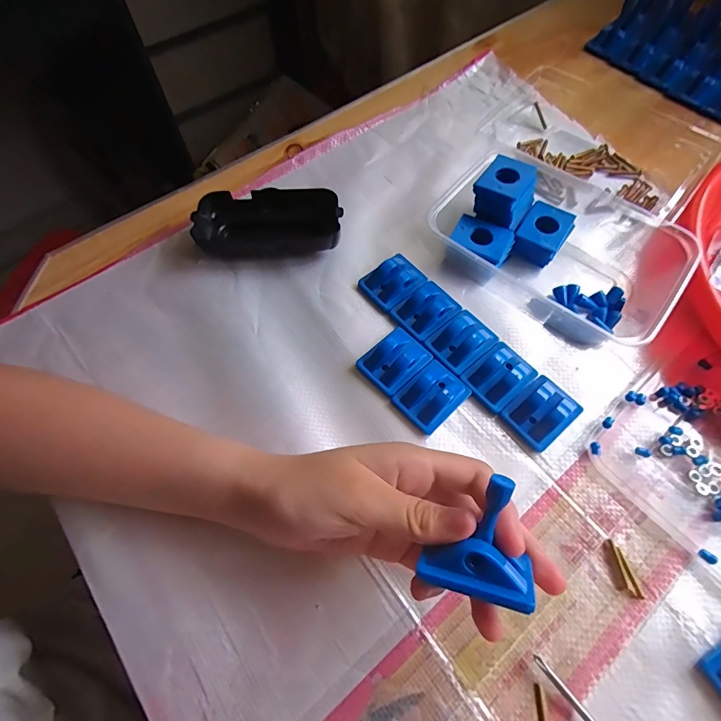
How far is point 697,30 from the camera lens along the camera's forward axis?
435 millimetres

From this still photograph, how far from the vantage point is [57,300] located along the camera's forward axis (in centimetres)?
29.3

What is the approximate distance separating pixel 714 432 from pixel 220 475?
0.983 feet

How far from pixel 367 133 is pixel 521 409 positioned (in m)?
0.303

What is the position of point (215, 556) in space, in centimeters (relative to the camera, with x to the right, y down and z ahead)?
(-8.0, 10.8, 21.2)

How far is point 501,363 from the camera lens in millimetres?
259

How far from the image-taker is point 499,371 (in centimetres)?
25.8

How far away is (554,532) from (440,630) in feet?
0.278

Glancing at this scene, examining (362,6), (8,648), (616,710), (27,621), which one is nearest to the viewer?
(616,710)

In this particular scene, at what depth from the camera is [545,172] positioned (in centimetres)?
35.6

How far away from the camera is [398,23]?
69.8 centimetres

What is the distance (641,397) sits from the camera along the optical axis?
25.5 cm

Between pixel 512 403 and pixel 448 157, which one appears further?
pixel 448 157

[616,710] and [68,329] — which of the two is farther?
[68,329]

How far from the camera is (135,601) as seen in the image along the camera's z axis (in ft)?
0.684

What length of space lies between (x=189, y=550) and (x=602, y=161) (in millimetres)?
454

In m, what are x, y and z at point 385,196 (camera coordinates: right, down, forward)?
(0.021, -0.144, 0.348)

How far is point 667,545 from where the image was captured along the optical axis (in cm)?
22.3

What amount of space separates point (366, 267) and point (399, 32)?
25.64 inches

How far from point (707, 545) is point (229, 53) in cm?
125.3

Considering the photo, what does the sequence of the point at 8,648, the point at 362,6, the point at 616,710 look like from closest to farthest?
the point at 616,710
the point at 8,648
the point at 362,6

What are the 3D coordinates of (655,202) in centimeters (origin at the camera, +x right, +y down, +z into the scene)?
(25.1, -13.4, 34.1)

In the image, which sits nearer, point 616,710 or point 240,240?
point 616,710
